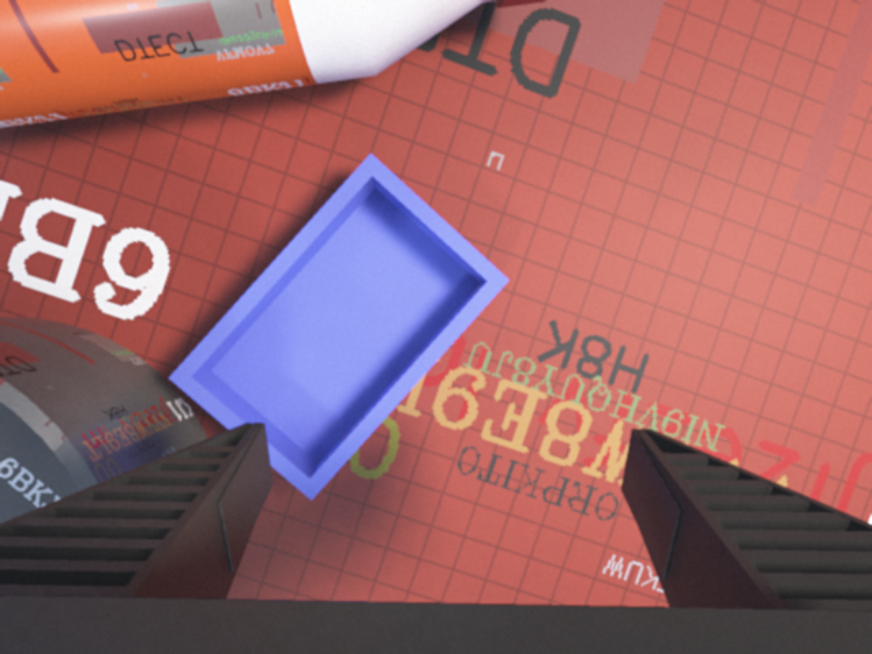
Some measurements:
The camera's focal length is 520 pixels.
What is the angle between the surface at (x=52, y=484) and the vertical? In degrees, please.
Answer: 90
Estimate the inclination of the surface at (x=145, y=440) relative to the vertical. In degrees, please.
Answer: 1
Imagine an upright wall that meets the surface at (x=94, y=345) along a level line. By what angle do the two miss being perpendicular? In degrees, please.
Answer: 88
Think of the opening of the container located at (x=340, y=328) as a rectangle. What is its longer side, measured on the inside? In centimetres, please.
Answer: 8
